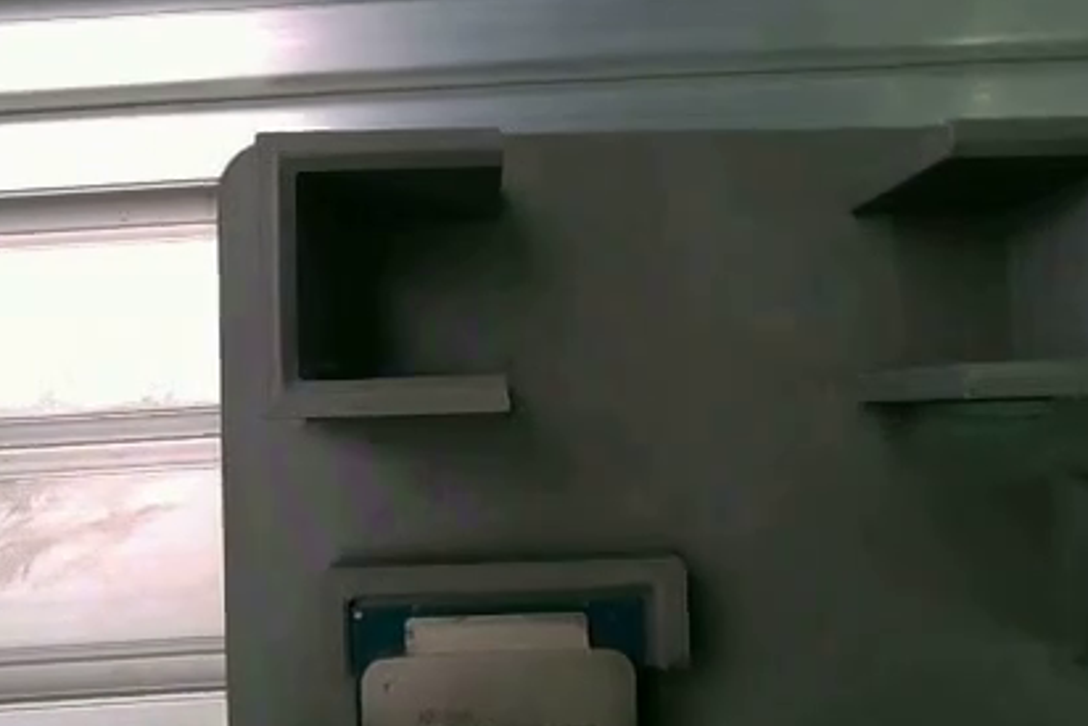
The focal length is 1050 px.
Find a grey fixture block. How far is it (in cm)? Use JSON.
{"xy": [1041, 233], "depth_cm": 16.6}
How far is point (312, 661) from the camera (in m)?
0.174
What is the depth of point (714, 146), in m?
0.180
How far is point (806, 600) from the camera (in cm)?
17.7
